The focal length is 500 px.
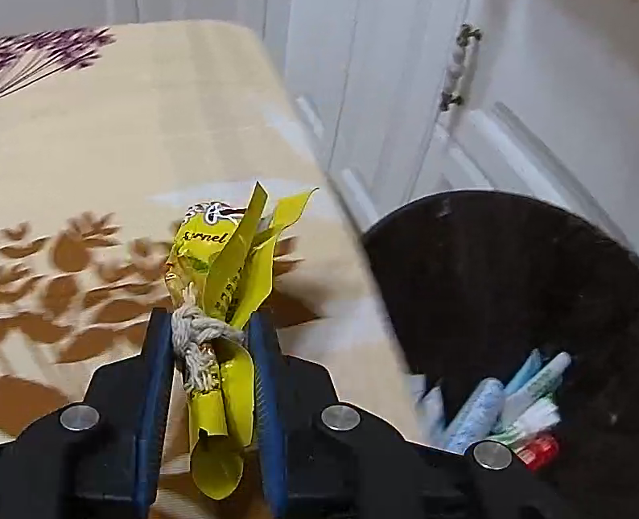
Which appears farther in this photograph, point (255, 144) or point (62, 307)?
point (255, 144)

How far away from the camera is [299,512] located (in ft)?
0.231

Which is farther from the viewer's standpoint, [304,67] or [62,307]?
[304,67]

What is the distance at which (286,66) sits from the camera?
1.185 m

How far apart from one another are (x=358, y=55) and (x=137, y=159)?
716 mm

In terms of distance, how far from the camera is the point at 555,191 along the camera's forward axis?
0.496 m

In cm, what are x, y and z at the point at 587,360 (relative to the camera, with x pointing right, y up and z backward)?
(22.9, -8.8, -36.9)

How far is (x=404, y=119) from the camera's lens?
74.6 centimetres

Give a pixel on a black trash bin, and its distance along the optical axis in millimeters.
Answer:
[533,327], 400 millimeters

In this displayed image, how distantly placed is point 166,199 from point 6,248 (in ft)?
0.229

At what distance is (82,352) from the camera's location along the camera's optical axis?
148 millimetres

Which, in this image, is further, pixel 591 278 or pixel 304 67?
pixel 304 67

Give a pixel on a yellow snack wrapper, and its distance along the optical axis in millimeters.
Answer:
(224,278), 126 millimeters

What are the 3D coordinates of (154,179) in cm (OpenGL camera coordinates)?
(-7.1, 3.4, -20.4)

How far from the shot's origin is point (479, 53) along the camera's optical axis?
554 millimetres

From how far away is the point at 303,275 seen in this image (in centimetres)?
18.3

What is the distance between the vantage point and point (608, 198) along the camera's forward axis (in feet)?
1.412

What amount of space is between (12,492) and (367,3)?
84.9 cm

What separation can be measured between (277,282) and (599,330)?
1.023 ft
